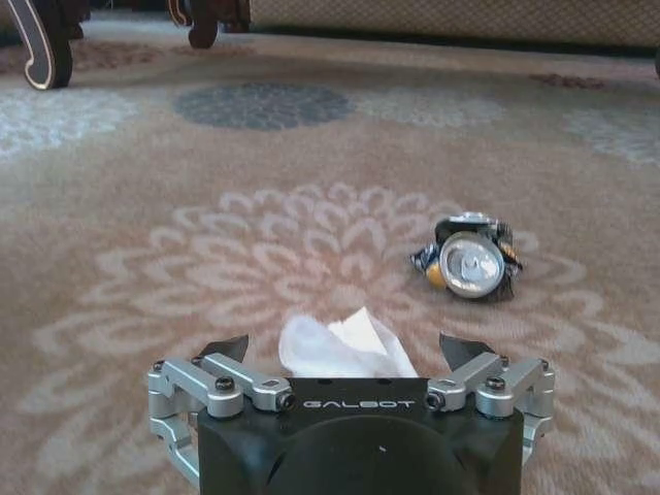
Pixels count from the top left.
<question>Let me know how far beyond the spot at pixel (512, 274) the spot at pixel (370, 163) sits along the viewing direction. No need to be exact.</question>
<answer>approx. 23 cm</answer>
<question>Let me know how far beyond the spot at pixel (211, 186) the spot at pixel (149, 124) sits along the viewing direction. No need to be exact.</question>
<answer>approx. 19 cm</answer>
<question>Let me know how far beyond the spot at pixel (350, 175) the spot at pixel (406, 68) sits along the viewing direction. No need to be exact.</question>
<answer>approx. 68 cm</answer>
